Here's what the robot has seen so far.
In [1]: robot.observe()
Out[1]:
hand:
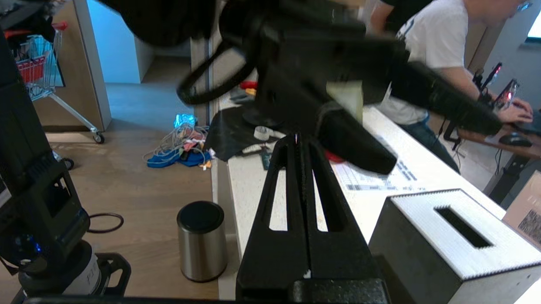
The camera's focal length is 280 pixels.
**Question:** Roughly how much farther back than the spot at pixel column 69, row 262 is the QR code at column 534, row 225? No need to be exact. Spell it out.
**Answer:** Seventy-nine millimetres.

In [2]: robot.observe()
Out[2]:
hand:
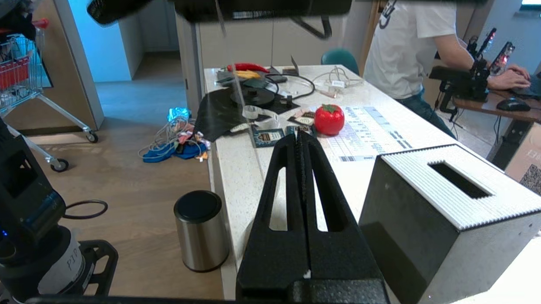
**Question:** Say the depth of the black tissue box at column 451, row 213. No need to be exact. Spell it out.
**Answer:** Two hundred seventy-six millimetres.

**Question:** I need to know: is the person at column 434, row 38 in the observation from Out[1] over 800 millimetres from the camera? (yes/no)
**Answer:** Yes.

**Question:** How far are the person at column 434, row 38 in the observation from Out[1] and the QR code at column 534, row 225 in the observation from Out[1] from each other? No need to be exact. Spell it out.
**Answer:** Eight hundred ninety-four millimetres.

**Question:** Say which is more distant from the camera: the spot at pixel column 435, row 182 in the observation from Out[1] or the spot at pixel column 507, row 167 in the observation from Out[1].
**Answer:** The spot at pixel column 507, row 167 in the observation from Out[1].

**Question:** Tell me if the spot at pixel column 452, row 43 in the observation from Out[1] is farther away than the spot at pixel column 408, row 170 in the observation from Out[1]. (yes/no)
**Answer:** Yes.

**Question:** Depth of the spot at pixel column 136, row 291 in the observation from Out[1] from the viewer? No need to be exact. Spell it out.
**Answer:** One thousand two hundred forty-two millimetres.

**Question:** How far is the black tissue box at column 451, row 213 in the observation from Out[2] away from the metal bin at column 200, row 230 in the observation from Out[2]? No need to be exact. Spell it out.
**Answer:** One thousand sixty-six millimetres.

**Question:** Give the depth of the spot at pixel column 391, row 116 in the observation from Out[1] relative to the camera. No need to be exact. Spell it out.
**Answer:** One thousand four hundred six millimetres.

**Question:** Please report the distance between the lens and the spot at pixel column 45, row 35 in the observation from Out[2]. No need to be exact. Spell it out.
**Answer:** One thousand nine hundred three millimetres.

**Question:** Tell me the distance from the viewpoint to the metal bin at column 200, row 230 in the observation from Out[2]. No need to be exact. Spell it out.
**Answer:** One thousand one hundred ninety millimetres.

